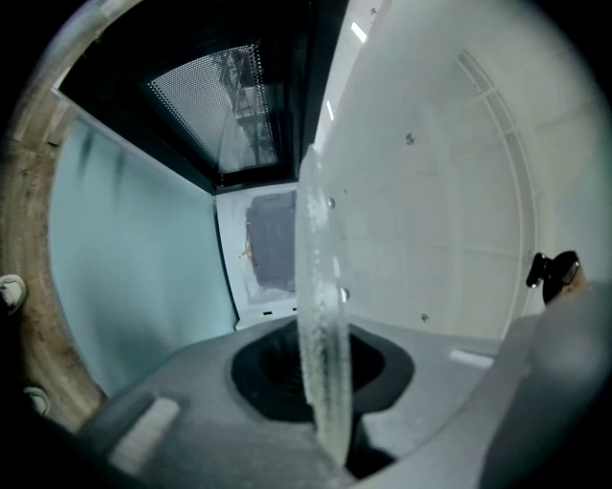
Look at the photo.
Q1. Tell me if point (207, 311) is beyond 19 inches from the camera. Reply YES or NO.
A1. NO

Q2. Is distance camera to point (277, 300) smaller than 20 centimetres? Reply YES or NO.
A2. NO

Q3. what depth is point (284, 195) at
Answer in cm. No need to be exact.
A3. 38 centimetres

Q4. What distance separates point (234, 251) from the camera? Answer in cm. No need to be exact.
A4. 37 centimetres

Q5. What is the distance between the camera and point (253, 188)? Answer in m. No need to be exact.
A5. 0.35 metres

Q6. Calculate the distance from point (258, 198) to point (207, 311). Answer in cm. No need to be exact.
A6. 30 centimetres

